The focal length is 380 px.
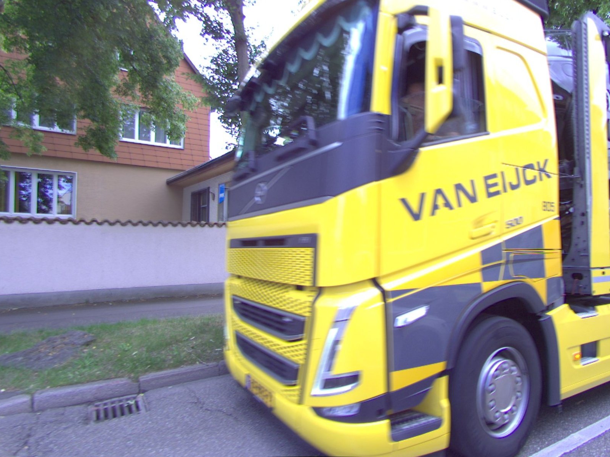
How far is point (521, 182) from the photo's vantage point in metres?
2.83

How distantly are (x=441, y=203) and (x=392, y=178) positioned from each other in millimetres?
354

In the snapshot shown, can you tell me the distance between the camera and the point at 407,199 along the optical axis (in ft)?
7.82

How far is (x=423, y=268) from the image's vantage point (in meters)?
2.36

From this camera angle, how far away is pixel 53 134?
615 inches

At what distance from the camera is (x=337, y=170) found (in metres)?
2.88

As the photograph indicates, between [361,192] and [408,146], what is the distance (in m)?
0.44

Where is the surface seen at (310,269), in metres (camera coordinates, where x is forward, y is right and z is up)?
(3.17, 0.05, -0.33)

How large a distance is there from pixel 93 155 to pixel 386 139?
55.6 feet

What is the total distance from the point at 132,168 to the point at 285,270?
1565 cm

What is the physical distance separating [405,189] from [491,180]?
73 cm

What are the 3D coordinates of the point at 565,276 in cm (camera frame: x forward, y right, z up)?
(307, 218, -39)

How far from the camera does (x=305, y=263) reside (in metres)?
3.27

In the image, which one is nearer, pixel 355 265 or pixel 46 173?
pixel 355 265

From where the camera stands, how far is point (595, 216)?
11.5 ft

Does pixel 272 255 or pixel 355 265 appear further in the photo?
pixel 272 255

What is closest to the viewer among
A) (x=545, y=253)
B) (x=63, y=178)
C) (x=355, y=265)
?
(x=355, y=265)

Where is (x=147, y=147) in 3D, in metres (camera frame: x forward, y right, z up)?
(17.35, -7.13, 3.52)

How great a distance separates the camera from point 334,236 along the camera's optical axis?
2.95 metres

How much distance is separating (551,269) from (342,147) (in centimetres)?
189

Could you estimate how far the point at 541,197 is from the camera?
116 inches

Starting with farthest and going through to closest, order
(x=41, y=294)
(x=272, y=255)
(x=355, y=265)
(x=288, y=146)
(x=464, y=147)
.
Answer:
(x=41, y=294), (x=288, y=146), (x=272, y=255), (x=355, y=265), (x=464, y=147)

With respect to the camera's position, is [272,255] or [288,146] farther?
[288,146]
